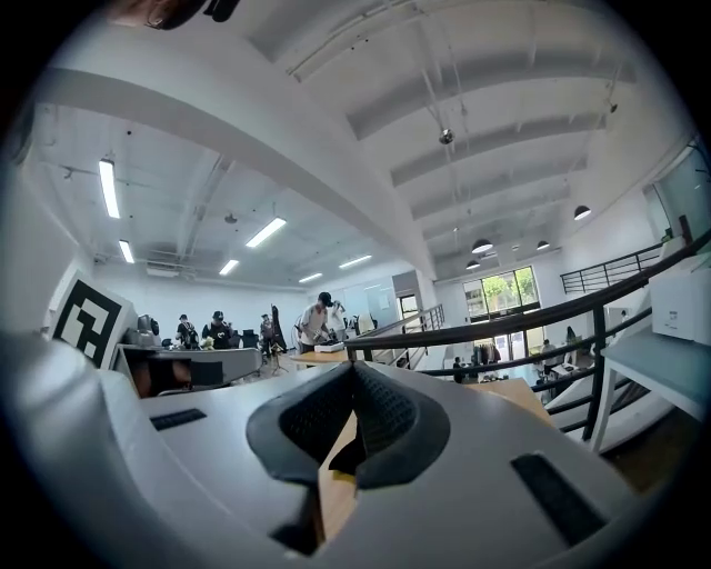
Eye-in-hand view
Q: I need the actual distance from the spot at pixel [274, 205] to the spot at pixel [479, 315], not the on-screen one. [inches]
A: 268.1 inches.
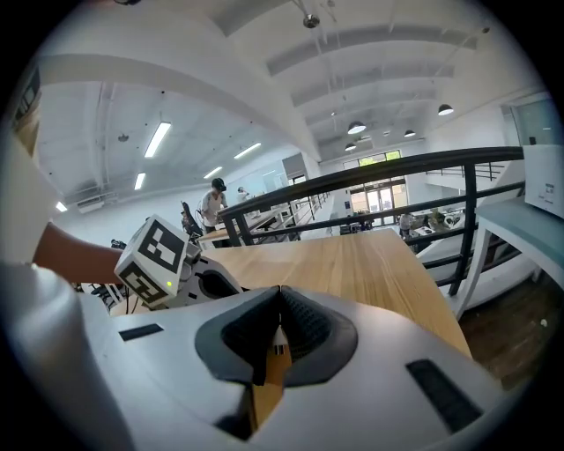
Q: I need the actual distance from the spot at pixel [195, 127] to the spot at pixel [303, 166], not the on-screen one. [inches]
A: 144.9 inches.
